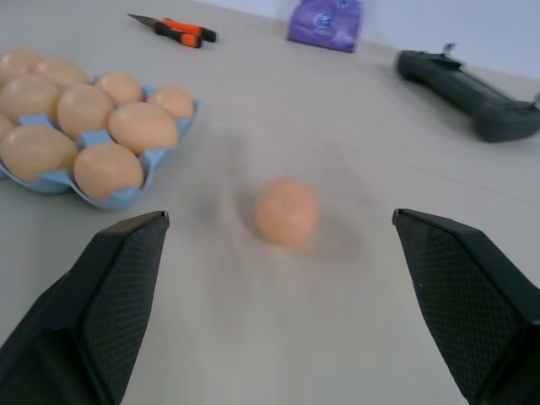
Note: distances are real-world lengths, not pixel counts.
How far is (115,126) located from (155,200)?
0.200ft

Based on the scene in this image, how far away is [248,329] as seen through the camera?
171 mm

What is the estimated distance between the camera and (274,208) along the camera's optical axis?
0.688 feet

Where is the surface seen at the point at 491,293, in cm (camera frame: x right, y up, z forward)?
(4.2, -1.7, 6.2)

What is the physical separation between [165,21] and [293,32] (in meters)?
0.216

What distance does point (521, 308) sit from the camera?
5.7 centimetres

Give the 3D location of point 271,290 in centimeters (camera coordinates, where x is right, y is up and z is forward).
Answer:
(0.3, -5.1, 19.2)

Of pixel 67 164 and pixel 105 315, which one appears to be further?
pixel 67 164

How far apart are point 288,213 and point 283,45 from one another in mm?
453

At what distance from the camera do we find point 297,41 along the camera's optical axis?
1.933 feet

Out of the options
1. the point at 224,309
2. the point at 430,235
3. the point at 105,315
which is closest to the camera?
the point at 105,315

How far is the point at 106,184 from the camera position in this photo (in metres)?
0.210

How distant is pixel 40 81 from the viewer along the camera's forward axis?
257 millimetres

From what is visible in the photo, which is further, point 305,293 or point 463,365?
point 305,293

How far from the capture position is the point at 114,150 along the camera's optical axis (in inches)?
8.46

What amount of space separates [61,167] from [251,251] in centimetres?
13.6

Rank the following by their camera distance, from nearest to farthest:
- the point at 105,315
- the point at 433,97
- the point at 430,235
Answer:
the point at 105,315
the point at 430,235
the point at 433,97

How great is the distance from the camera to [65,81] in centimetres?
27.3

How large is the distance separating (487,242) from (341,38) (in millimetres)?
584

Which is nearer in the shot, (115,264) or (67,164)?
(115,264)

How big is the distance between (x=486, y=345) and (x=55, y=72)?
1.081 ft

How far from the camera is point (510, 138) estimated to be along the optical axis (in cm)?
37.3

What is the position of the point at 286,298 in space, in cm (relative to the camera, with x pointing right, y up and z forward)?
(1.1, -5.4, 18.8)
